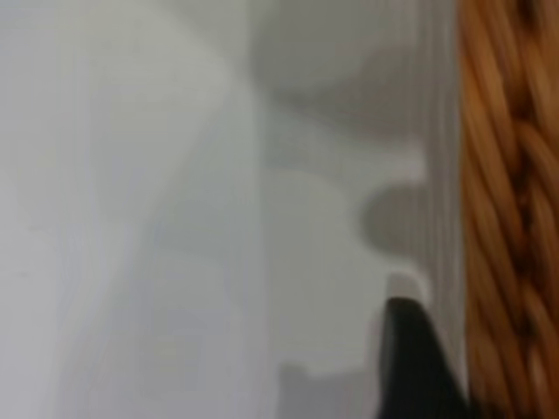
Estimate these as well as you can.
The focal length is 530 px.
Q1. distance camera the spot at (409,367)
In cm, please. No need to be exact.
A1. ~10 cm.

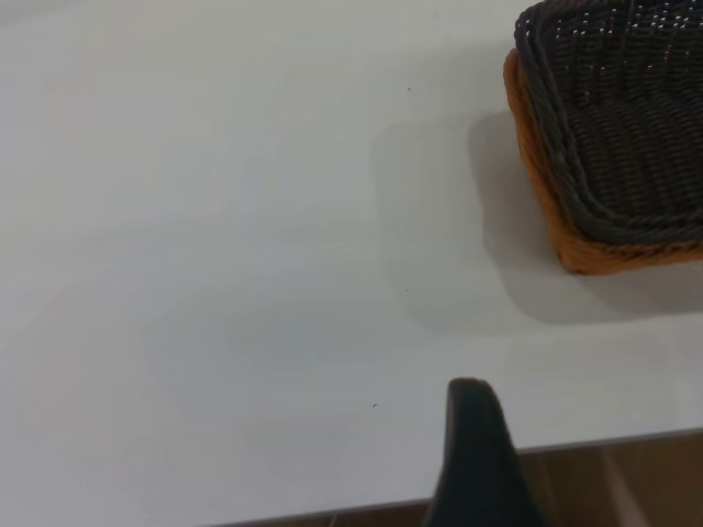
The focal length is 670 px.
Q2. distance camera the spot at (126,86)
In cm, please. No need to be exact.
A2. ~60 cm.

